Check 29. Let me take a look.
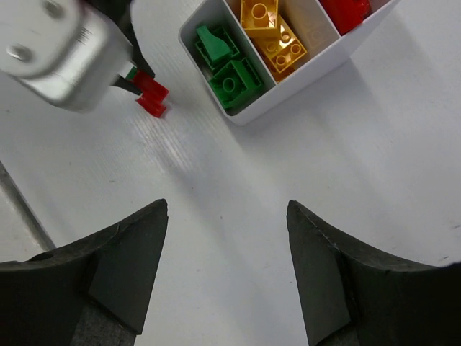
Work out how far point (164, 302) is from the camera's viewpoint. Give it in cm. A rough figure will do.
I'd estimate 33 cm.
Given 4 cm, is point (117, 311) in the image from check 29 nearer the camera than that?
no
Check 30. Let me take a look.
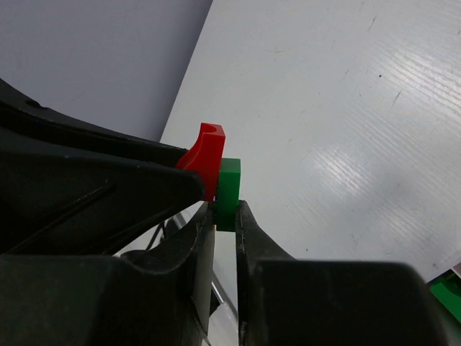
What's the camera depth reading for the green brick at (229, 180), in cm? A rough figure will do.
It's roughly 13 cm from the lens.
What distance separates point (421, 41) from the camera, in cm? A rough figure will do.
Depth: 26 cm.
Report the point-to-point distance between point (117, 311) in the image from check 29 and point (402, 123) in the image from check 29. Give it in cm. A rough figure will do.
~31 cm
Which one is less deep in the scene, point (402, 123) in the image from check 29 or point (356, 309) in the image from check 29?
Point (356, 309) in the image from check 29 is the nearer one.
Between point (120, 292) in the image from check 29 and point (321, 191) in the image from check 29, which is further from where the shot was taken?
Point (321, 191) in the image from check 29.
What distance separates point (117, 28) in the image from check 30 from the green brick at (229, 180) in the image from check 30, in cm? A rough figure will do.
Somewhere around 49 cm.
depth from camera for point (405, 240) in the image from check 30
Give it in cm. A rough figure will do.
Approximately 27 cm.
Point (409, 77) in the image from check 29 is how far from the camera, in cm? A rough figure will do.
Depth: 29 cm.
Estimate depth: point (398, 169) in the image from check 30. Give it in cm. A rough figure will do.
Depth: 28 cm.
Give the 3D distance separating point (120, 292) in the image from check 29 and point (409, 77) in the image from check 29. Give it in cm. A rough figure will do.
They're about 33 cm apart.
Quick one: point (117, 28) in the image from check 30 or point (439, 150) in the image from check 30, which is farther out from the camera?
I think point (117, 28) in the image from check 30.
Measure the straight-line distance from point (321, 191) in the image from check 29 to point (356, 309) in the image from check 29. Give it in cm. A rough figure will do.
Somewhere around 26 cm.
